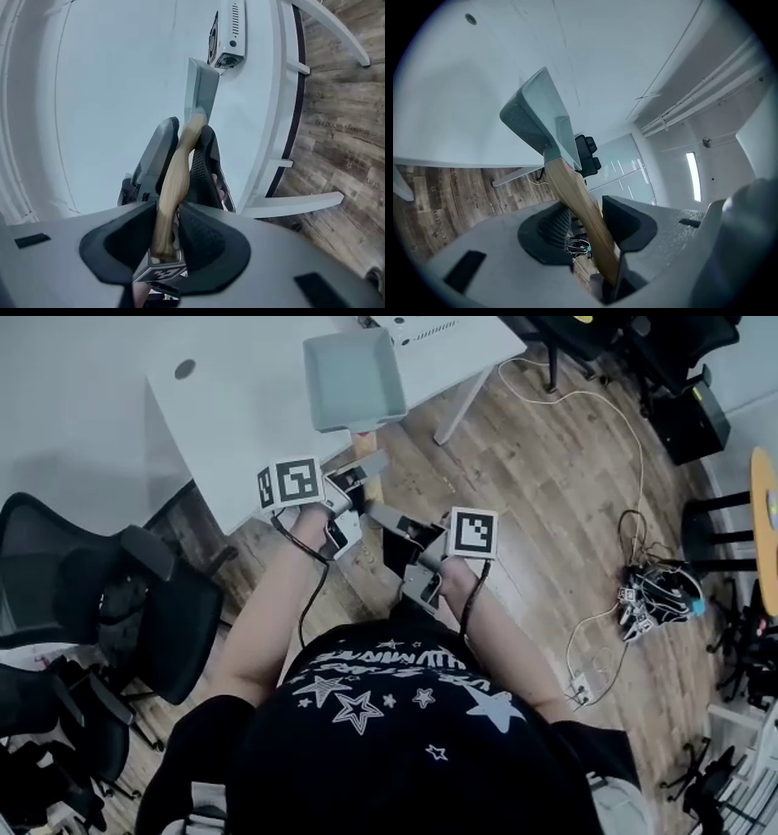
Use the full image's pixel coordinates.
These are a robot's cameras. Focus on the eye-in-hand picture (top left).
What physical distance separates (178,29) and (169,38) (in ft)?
0.330

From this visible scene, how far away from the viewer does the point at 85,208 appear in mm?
1177

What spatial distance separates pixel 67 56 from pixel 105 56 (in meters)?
0.488

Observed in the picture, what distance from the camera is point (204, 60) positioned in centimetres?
70.8

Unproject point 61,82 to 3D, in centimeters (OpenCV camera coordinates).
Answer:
(-120.2, -67.3, 64.3)

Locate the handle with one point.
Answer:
(175, 170)

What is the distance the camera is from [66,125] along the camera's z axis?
80.0 cm

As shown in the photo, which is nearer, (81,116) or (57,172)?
(81,116)

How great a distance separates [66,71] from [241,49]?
1.391 metres

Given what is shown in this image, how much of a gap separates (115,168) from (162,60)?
98.7 cm

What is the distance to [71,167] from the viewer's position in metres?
0.962

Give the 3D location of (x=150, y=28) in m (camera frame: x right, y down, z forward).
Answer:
(-0.256, -0.902, 0.595)

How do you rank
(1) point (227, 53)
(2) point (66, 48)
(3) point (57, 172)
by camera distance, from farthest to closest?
1. (3) point (57, 172)
2. (2) point (66, 48)
3. (1) point (227, 53)

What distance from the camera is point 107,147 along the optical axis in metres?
0.901

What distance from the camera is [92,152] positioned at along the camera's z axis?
2.991ft

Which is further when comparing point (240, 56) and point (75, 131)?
point (75, 131)

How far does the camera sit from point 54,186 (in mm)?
1059

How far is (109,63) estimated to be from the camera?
65.9 centimetres
